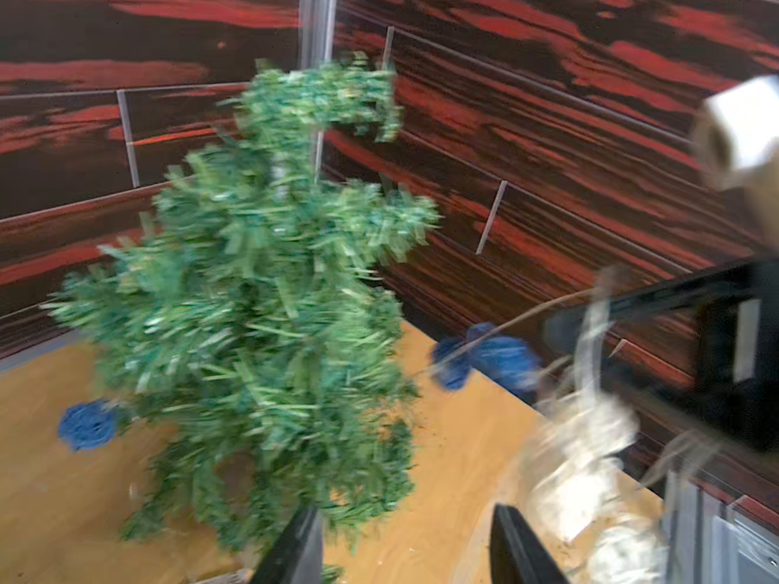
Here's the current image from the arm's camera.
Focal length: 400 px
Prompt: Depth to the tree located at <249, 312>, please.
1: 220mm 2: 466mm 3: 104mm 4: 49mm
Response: 1

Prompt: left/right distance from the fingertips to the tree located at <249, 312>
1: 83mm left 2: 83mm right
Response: 1

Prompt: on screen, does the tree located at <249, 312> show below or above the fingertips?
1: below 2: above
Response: 2

